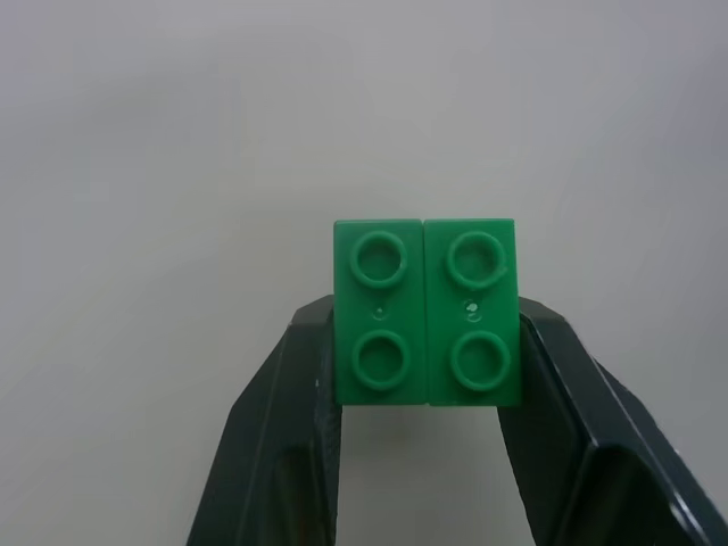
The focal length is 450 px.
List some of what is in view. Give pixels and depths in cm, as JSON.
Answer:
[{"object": "green cube", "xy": [429, 309], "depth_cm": 7.8}]

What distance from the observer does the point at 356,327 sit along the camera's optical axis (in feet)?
0.260

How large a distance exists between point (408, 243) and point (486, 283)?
1.5 cm

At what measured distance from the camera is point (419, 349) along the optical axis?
0.078m

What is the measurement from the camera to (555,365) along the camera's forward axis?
66 millimetres

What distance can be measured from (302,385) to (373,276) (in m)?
0.024

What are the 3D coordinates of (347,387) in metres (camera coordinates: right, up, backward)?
(-0.003, -0.019, -0.078)

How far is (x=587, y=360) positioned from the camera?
0.221 ft

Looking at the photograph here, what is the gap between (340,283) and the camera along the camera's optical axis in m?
0.081

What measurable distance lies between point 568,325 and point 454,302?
19 mm

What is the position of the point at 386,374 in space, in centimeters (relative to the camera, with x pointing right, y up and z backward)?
(0.4, -1.7, -7.8)

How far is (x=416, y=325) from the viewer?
0.257 ft

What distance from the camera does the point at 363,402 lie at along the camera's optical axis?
0.254ft

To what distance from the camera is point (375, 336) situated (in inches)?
3.02
